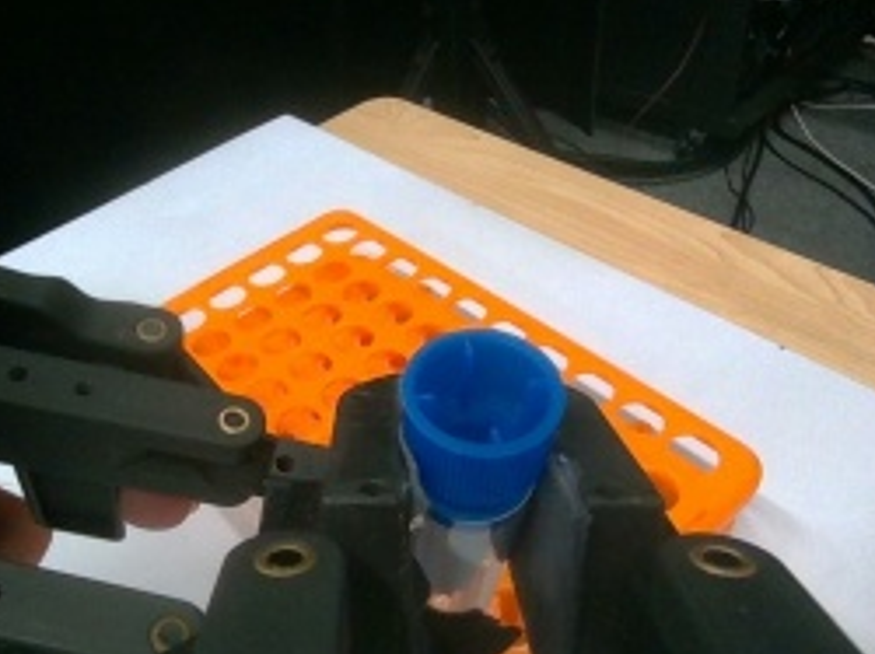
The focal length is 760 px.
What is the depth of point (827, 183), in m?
1.521
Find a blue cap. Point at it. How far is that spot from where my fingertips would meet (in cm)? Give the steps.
Where the fingertips would meet: at (443, 445), depth ≈ 11.2 cm
Blue cap: at (481, 382), depth ≈ 7.4 cm
Ahead = object depth - fingertip depth = 7.4 - 11.2 = -3.8 cm
Right of the fingertips ≈ 0.1 cm
Down from the fingertips ≈ -0.8 cm
Distance = sqrt(ahead^2 + right^2 + down^2) = sqrt((-3.8)^2 + 0.1^2 + (-0.8)^2) = 3.9 cm
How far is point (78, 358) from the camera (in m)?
0.128
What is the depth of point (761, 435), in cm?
32.3
